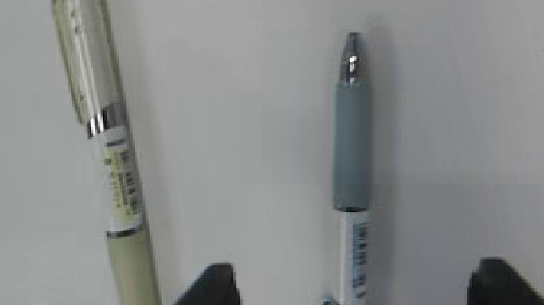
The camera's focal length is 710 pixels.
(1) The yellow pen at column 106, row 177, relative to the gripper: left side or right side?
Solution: That's left.
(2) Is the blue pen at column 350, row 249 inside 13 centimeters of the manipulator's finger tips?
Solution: Yes
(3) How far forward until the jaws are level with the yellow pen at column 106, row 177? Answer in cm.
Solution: Estimated 10.4 centimeters.
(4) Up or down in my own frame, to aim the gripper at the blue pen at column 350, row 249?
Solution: You'd move down.
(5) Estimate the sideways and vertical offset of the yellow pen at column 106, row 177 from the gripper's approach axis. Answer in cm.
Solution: Move 7.6 centimeters left and 3.3 centimeters down.
